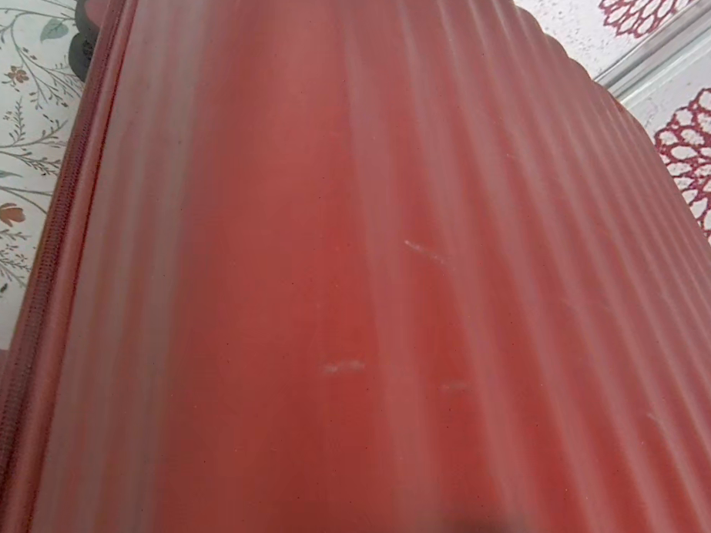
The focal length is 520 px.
Prompt: Which is the more distant of point (x=5, y=264) and point (x=353, y=182)? Answer in a sentence.
Response: Looking at point (x=5, y=264) and point (x=353, y=182), the one further back is point (x=5, y=264).

Prompt: Please give distance of point (x=5, y=264) from point (x=353, y=182). Answer in a sentence.
Response: Between point (x=5, y=264) and point (x=353, y=182), the distance is 25.9 cm.

Prompt: Distance of point (x=359, y=193) from the lens? Answer in a sentence.
Response: The estimated depth of point (x=359, y=193) from the camera is 11.6 cm.

Prompt: Between point (x=8, y=529) and point (x=457, y=487), how far is it? Answer in a sentence.
Response: Measured in 3D, the distance from point (x=457, y=487) to point (x=8, y=529) is 10.2 cm.

Prompt: What's the camera depth reading for point (x=8, y=529)? Answer in a sentence.
Response: In this image, the depth of point (x=8, y=529) is roughly 11.2 cm.

Prompt: Quick one: depth of point (x=447, y=527)? Answer in a sentence.
Response: Looking through the camera, point (x=447, y=527) is about 9.3 cm away.

